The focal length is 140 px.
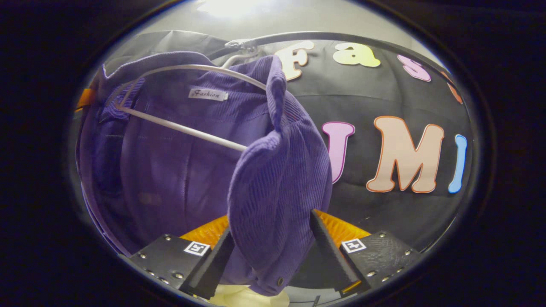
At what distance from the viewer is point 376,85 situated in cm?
35.9

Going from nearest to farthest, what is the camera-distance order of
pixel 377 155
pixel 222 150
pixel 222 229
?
pixel 222 229 < pixel 222 150 < pixel 377 155

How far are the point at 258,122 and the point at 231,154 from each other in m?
0.054

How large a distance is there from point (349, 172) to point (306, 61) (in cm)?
67.0

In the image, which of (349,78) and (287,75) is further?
(287,75)

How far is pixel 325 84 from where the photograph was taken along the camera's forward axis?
0.492m

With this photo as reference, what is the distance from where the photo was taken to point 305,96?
0.546 meters

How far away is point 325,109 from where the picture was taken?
1.628 ft

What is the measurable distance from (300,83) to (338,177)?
0.513m

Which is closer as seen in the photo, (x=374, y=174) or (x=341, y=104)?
(x=374, y=174)

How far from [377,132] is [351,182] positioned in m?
0.226

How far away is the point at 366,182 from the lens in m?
0.398

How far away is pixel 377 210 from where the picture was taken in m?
0.358

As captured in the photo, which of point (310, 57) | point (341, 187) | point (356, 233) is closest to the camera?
point (356, 233)

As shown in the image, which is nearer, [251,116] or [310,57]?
[251,116]

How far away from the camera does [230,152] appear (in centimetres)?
15.1

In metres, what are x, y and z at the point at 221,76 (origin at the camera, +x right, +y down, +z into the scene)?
(-0.068, -0.117, 0.138)

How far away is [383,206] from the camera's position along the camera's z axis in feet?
1.137

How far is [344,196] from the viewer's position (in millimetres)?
438

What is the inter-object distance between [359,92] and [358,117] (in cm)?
12.4

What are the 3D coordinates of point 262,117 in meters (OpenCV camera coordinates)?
(-0.014, -0.055, 0.158)

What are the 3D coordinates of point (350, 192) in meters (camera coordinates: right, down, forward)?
(0.281, 0.149, 0.430)

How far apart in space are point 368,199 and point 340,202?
11.2cm
